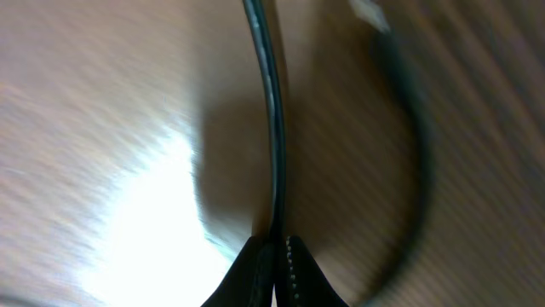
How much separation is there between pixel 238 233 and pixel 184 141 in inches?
1.43

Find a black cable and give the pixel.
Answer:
(274, 128)

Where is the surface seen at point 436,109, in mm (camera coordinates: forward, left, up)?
(85, -50, 14)

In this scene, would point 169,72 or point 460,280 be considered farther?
point 460,280

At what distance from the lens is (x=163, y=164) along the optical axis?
88mm

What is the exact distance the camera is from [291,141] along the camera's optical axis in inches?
3.41

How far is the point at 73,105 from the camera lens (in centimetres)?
8.3

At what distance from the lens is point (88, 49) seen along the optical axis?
0.258 feet

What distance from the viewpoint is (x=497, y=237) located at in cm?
9.7

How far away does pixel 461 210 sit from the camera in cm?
9.4

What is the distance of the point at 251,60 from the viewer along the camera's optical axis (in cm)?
8.0

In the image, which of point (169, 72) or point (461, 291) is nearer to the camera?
point (169, 72)

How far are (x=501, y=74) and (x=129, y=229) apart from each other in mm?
129

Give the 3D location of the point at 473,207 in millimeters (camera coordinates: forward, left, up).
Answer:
(94, -69, -18)

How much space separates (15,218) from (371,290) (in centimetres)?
12.8

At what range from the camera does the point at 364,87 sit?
0.083 meters

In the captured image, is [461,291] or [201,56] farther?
[461,291]
